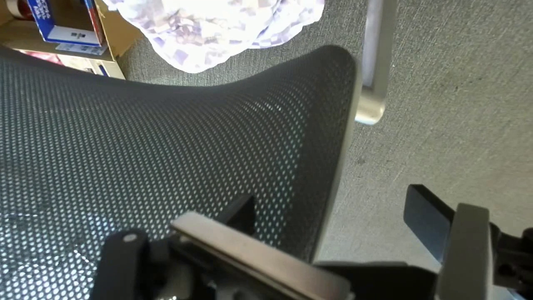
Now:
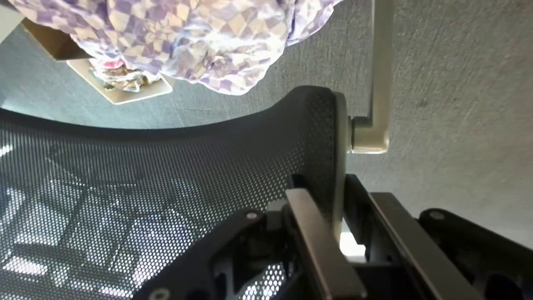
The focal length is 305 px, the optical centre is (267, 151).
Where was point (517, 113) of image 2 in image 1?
[436, 181]
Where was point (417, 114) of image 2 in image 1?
[354, 171]
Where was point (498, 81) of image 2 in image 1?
[423, 149]
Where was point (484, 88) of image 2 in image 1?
[412, 153]
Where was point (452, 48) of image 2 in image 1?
[390, 113]
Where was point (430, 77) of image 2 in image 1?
[369, 137]
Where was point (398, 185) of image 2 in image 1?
[329, 241]
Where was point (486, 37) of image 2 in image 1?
[417, 108]
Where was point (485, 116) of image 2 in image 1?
[410, 180]
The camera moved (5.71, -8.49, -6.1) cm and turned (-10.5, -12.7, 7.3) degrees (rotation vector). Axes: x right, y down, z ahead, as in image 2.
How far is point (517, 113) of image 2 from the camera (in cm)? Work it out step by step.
Same point in image 1: (436, 181)
Lens distortion: small
Corrected for the turn = (436, 181) rotated by (10.5, 12.7, -7.3) degrees = (539, 95)
Shift in x = 539 - 517 = 22 px
Pixels from centre = 539 - 267 = 272 px
Depth = (focal length * move right - pixels from centre * move ahead) / shift = (305 * 5.71 - 272 * (-6.1)) / 22 = (1741.55 - (-1659.2)) / 22 = 3400.75 / 22 = 154.6 cm
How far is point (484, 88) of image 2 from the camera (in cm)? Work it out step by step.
Same point in image 1: (412, 153)
Lens distortion: small
Corrected for the turn = (412, 153) rotated by (10.5, 12.7, -7.3) degrees = (506, 66)
Shift in x = 506 - 484 = 22 px
Pixels from centre = 506 - 267 = 239 px
Depth = (focal length * move right - pixels from centre * move ahead) / shift = (305 * 5.71 - 239 * (-6.1)) / 22 = (1741.55 - (-1457.9)) / 22 = 3199.45 / 22 = 145.4 cm
